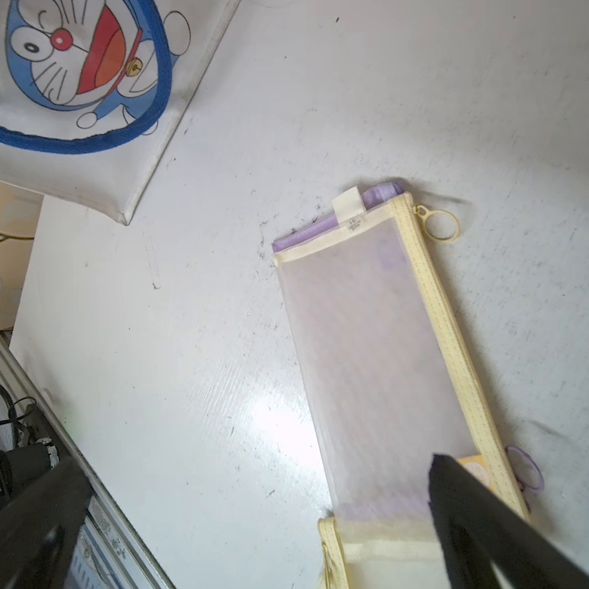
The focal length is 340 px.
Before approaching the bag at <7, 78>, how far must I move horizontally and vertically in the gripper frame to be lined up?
You'd move 19 cm left and 10 cm up.
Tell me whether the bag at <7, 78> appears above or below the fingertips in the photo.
In the photo, the bag at <7, 78> is above the fingertips.
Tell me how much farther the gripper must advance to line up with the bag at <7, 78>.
24 cm from the fingertips.
